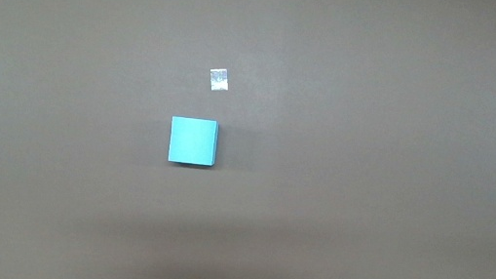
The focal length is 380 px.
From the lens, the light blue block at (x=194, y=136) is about 53.7 cm away.
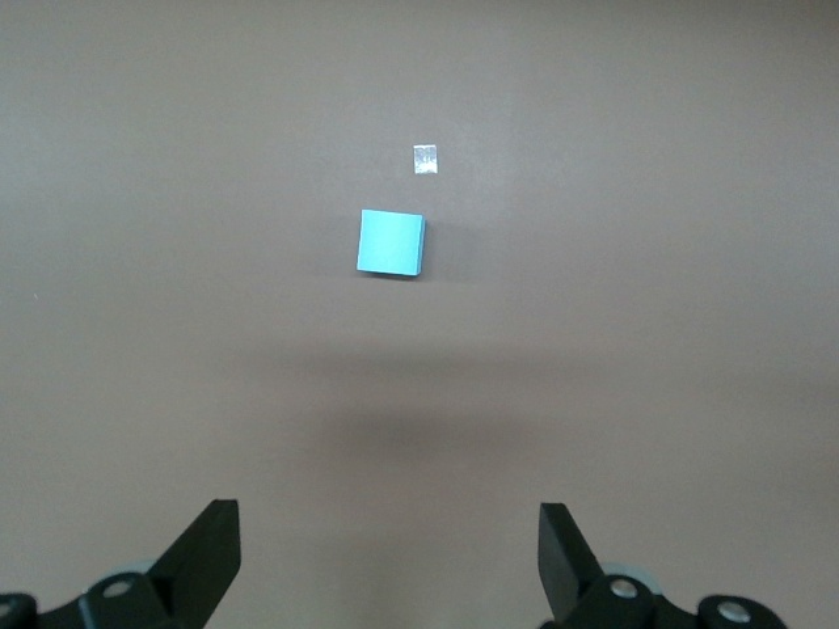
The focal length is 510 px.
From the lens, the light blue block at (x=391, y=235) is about 53.4 cm away.
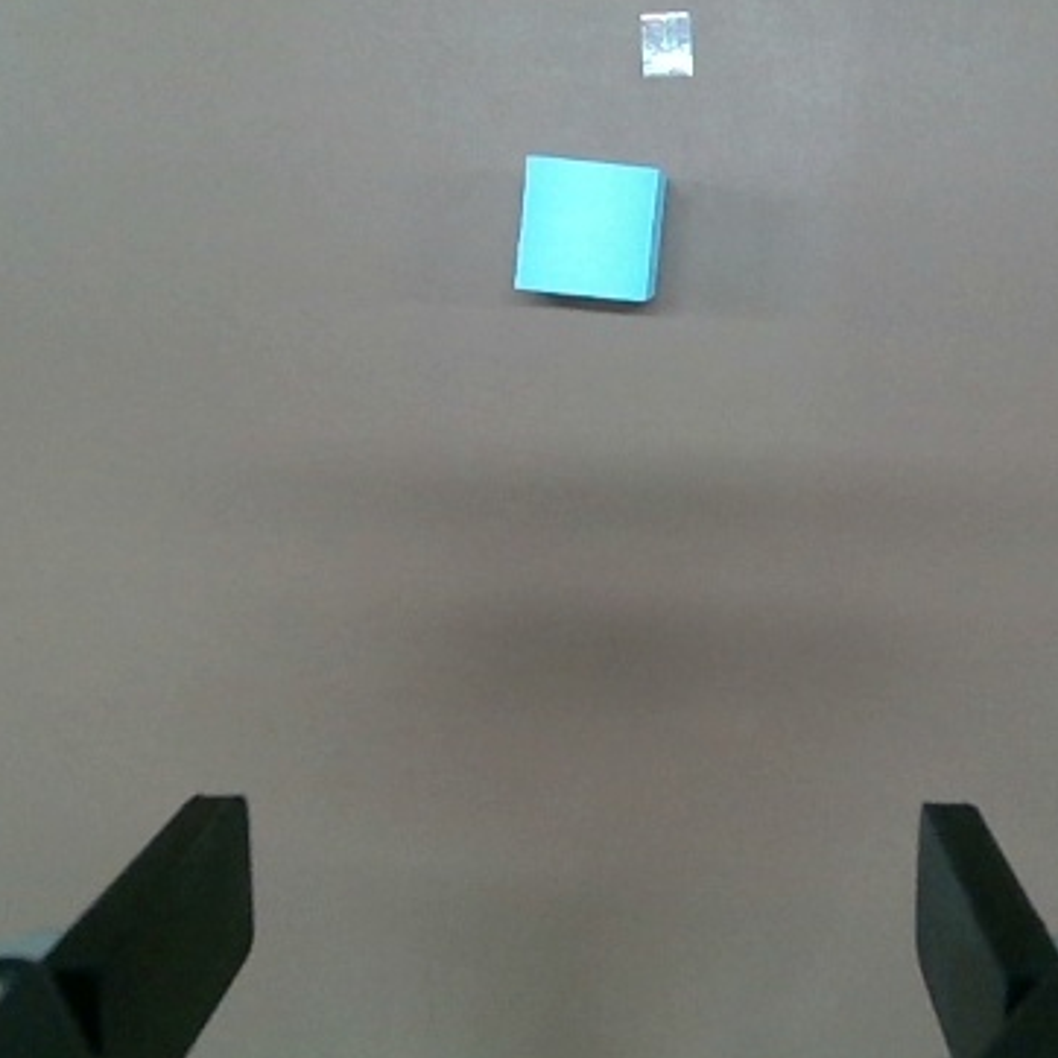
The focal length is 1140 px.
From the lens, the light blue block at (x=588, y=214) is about 53.7 cm away.
